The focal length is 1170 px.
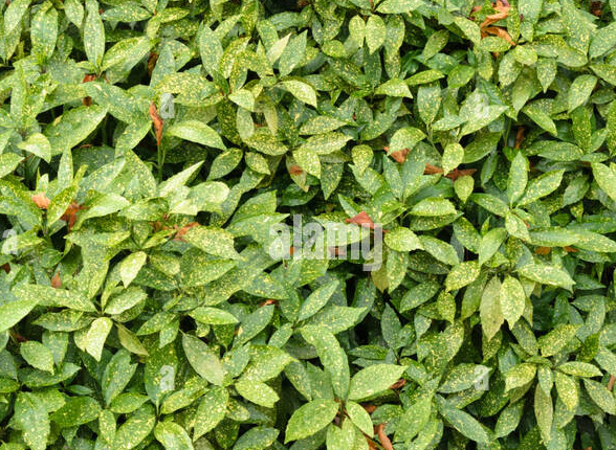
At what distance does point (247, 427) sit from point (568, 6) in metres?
1.63

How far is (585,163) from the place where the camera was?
368 cm

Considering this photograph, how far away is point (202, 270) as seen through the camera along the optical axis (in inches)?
126

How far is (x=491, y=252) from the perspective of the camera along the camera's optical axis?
132 inches

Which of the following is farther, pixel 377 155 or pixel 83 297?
pixel 377 155

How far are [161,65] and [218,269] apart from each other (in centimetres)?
73

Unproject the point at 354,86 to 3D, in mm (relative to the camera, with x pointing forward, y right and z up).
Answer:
(3644, 145, 428)

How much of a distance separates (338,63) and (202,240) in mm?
821

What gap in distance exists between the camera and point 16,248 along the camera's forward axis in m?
3.16

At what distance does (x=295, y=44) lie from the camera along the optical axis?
140 inches

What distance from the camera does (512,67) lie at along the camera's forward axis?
3.58 m

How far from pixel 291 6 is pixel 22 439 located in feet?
5.28

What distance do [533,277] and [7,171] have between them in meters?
1.51

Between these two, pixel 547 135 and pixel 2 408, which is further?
pixel 547 135

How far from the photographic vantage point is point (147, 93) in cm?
347

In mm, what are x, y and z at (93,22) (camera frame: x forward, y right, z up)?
(3587, -647, 611)

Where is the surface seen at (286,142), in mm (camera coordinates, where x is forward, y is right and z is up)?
(3561, -65, 248)

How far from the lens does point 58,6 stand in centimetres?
373

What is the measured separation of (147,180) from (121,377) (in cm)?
55

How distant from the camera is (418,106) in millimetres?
3585

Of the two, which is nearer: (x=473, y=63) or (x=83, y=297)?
(x=83, y=297)
